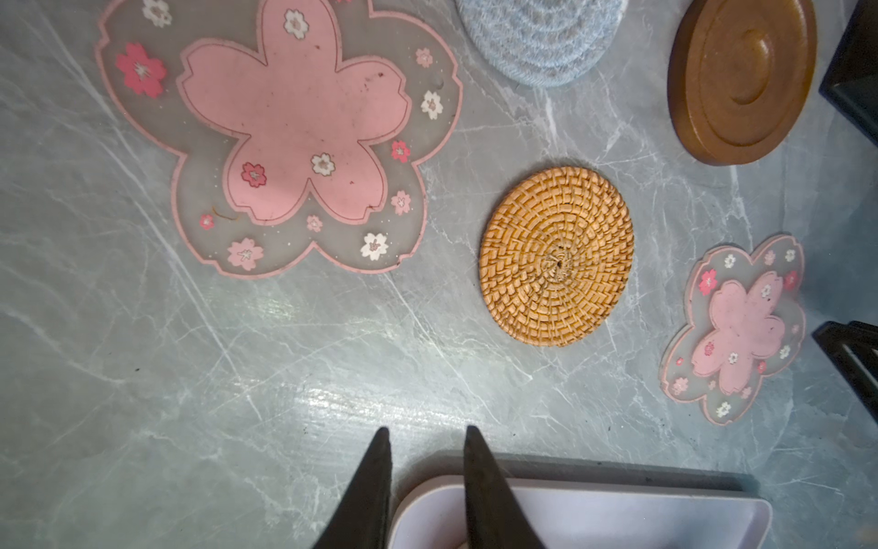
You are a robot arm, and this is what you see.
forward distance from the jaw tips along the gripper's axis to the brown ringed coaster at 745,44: 17 centimetres
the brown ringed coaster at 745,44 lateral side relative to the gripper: Right
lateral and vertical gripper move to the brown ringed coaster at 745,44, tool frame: Right: 20 centimetres, then up: 12 centimetres
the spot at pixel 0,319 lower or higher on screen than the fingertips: Higher
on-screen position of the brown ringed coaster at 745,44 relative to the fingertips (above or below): Above
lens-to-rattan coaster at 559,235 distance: 19 centimetres
